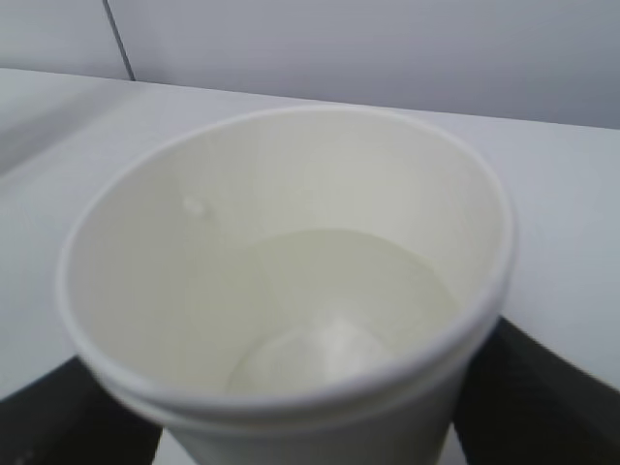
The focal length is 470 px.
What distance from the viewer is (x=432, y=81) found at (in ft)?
1.04

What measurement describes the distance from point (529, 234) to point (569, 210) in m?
0.02

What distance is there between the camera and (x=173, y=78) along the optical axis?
0.42 meters

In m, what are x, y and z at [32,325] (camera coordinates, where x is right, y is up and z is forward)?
(-0.116, -0.046, 0.198)

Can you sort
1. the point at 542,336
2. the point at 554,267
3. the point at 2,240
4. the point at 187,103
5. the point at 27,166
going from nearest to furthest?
the point at 542,336, the point at 554,267, the point at 2,240, the point at 27,166, the point at 187,103

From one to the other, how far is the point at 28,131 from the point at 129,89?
8.5 cm

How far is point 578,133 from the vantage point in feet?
0.81

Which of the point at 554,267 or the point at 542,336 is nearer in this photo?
the point at 542,336

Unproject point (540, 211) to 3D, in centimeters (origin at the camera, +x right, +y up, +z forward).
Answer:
(9.7, 0.1, 20.4)

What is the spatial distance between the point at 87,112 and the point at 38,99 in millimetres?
85

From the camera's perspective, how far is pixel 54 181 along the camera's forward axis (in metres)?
0.30

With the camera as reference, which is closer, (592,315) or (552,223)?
(592,315)

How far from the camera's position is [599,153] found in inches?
9.08

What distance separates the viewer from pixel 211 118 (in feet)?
1.10

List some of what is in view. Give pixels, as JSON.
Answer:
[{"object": "cup", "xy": [291, 291]}]

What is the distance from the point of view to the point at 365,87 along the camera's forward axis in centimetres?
34.2

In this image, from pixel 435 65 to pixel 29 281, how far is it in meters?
0.26

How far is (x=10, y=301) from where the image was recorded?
8.38 inches
